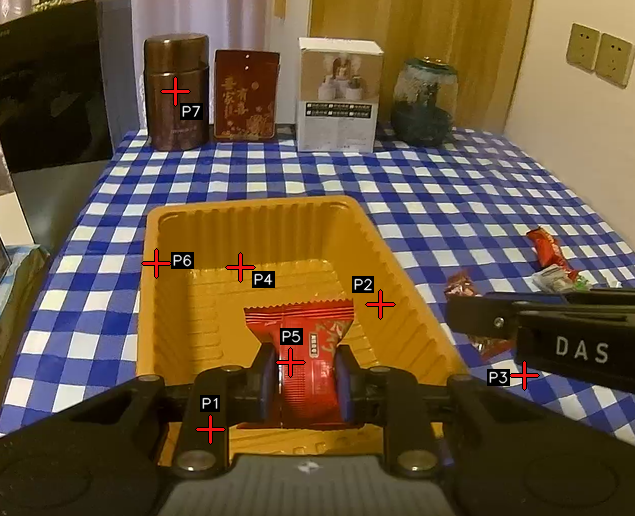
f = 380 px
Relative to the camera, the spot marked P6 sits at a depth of 286 mm.
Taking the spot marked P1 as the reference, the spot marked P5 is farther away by 71 mm.
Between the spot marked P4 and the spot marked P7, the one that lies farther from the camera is the spot marked P7.
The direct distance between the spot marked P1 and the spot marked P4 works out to 326 mm.
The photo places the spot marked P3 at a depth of 306 mm.
